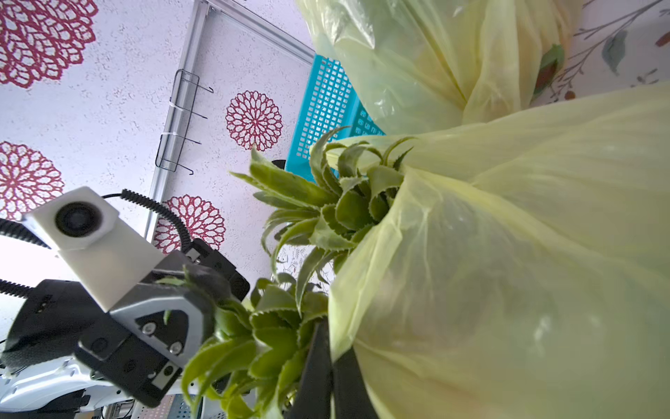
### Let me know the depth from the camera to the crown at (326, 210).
Around 4.6 in.

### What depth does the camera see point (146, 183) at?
Roughly 25.4 in.

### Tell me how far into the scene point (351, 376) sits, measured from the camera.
2.6 in or so.

